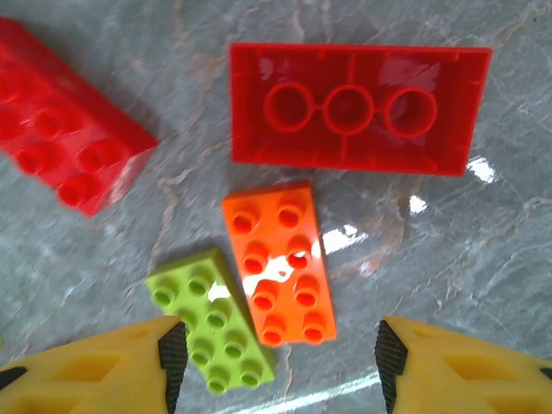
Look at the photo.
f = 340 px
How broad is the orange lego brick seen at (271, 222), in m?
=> The orange lego brick seen at (271, 222): about 0.032 metres.
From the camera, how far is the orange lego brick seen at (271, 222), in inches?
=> That's 4.6 inches.
